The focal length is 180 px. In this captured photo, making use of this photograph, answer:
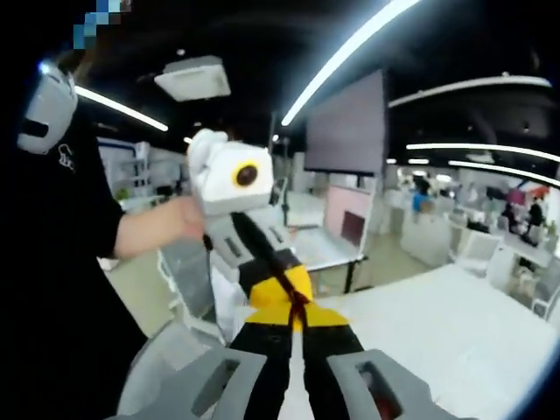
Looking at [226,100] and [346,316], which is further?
[226,100]

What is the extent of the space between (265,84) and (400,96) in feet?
7.896

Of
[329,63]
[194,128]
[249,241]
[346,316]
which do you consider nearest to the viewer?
[249,241]

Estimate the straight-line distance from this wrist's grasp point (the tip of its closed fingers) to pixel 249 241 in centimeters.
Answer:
7.2

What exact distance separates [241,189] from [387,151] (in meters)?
0.430

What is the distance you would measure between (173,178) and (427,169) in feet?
24.647

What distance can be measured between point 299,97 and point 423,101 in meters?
2.247

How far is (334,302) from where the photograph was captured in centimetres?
59.6

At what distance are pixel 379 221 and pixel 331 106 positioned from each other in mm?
3255

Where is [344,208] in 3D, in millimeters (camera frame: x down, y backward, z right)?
(-45, -769, 224)

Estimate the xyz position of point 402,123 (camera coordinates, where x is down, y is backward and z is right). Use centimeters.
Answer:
(-220.7, -331.9, 257.3)

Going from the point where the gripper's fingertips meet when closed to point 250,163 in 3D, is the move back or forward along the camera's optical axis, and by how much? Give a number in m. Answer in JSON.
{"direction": "forward", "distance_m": 0.027}

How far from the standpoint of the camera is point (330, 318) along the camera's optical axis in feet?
0.294

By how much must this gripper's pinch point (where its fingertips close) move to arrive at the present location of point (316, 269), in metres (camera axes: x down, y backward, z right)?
(0.113, -0.481, 0.072)

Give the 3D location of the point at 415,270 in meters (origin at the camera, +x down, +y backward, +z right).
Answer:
(0.748, -2.192, 1.791)

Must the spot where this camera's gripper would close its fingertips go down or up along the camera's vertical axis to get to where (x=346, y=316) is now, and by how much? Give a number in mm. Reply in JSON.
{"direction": "down", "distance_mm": 256}

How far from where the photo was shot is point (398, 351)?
34.4 centimetres

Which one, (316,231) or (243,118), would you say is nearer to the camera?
(316,231)

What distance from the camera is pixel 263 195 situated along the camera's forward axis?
0.186 meters

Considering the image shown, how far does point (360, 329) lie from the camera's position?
45.6 cm

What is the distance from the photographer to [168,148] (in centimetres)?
444.9

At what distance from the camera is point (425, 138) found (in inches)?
142.74

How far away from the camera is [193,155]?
15.2 centimetres

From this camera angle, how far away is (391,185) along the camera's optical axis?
4315 millimetres

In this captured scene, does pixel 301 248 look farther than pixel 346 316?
Yes

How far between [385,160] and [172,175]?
602.3 cm

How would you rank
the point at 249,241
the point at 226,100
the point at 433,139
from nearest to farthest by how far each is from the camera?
1. the point at 249,241
2. the point at 226,100
3. the point at 433,139
